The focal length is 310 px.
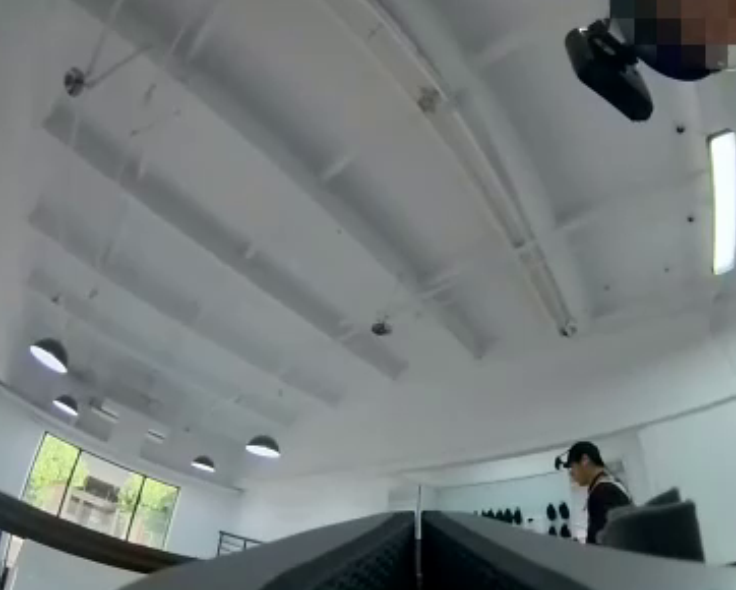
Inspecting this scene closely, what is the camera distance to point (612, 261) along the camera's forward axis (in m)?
2.43

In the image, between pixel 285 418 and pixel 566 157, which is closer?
pixel 566 157

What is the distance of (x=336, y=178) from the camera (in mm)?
2641

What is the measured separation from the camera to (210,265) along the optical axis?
3.58 meters

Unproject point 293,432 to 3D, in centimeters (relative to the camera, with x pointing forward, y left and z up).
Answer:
(558.1, 152.2, -263.8)

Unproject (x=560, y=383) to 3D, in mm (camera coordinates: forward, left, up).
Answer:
(2835, -2101, -914)

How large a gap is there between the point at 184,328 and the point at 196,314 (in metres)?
0.38

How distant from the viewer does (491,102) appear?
1.83 metres

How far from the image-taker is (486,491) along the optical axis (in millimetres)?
4219

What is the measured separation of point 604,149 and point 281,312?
3.83m

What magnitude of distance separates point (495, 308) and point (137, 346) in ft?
17.99

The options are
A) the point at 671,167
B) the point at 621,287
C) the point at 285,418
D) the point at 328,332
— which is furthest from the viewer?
the point at 285,418

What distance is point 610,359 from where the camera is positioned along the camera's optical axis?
257.8 centimetres

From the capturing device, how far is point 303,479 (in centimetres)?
475.8

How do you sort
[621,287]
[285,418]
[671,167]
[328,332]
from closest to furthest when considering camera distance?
[671,167] < [621,287] < [328,332] < [285,418]

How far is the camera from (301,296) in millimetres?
3809

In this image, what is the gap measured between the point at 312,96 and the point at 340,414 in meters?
4.47

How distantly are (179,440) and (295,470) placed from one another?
2779 millimetres

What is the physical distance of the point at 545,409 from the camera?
2777 mm

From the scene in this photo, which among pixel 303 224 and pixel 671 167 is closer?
pixel 671 167

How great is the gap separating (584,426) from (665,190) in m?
2.34

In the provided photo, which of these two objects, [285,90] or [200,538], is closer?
[285,90]

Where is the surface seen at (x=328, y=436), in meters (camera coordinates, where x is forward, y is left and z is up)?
(4.866, 0.730, -2.387)
